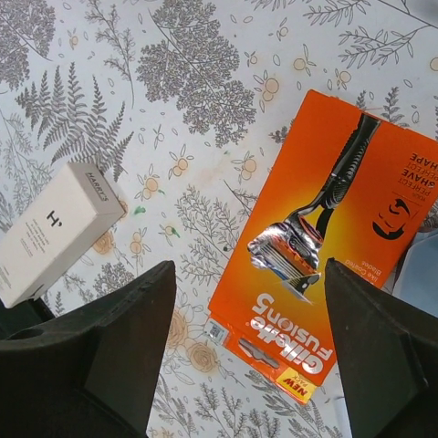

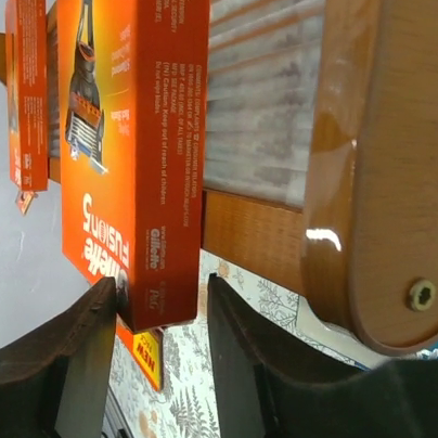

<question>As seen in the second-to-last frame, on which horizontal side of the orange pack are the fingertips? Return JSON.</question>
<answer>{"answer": "left"}</answer>
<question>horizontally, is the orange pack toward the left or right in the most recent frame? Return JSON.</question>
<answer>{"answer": "left"}</answer>
